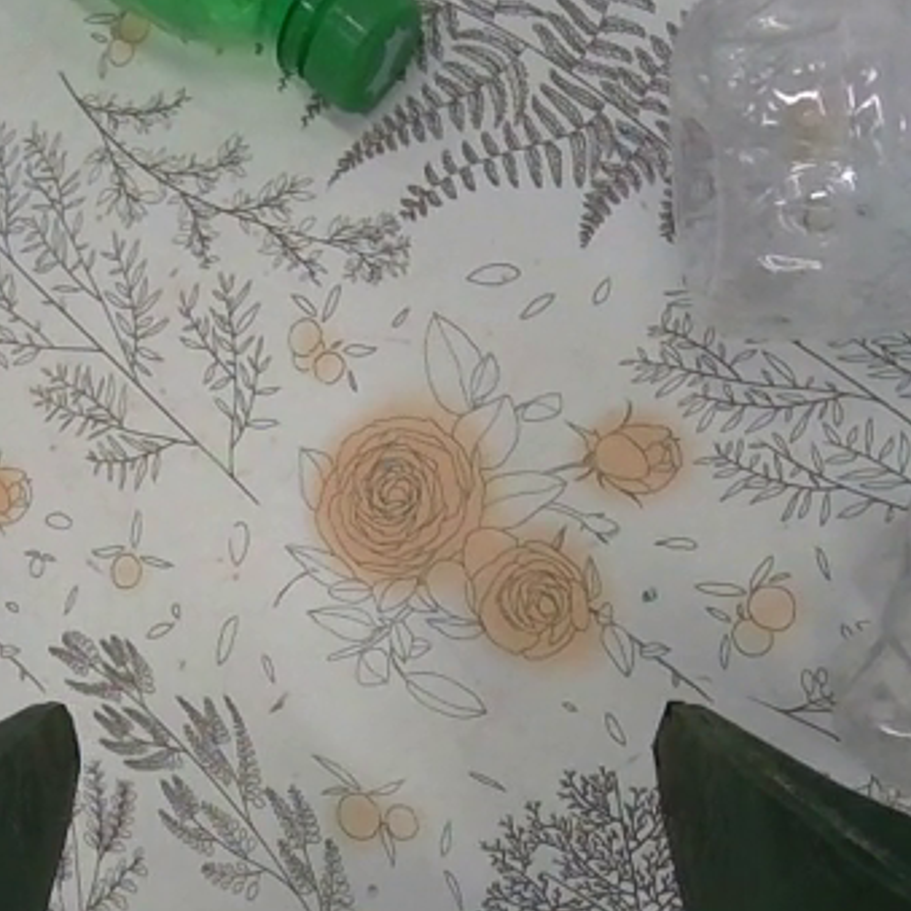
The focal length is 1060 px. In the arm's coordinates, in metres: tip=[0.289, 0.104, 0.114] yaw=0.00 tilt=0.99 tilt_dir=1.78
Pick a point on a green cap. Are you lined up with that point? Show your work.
Green cap: at (353, 30)
Spot straight below the gripper: (506, 708)
Offset right in the image ≈ -0.026 m
Offset up in the image ≈ 0.151 m
Image right, in the arm's axes = (cos(yaw), sin(yaw)) = (cos(0.00), sin(0.00)) = (1.000, 0.000)
Image up, in the arm's axes = (-sin(yaw), cos(yaw)) = (0.000, 1.000)
Move = offset right × image right + offset up × image up = -0.026 × (1.000, 0.000) + 0.151 × (0.000, 1.000) = (-0.026, 0.151) m
New position = tip + move = (0.289, 0.104) + (-0.026, 0.151) = (0.263, 0.255) m
Length of the move = √((-0.026)² + 0.151²) = 0.153 m
Lined up (within 0.02 m)? 0.153 ≥ 0.02, so no
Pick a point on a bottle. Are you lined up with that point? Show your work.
Bottle: at (310, 1)
Spot straight below the gripper: (506, 708)
Offset right in the image ≈ -0.035 m
Offset up in the image ≈ 0.158 m
Image right, in the arm's axes = (cos(yaw), sin(yaw)) = (cos(0.00), sin(0.00)) = (1.000, 0.000)
Image up, in the arm's axes = (-sin(yaw), cos(yaw)) = (0.000, 1.000)
Move = offset right × image right + offset up × image up = -0.035 × (1.000, 0.000) + 0.158 × (0.000, 1.000) = (-0.035, 0.158) m
New position = tip + move = (0.289, 0.104) + (-0.035, 0.158) = (0.254, 0.262) m
Length of the move = √((-0.035)² + 0.158²) = 0.162 m
Lined up (within 0.02 m)? 0.162 ≥ 0.02, so no
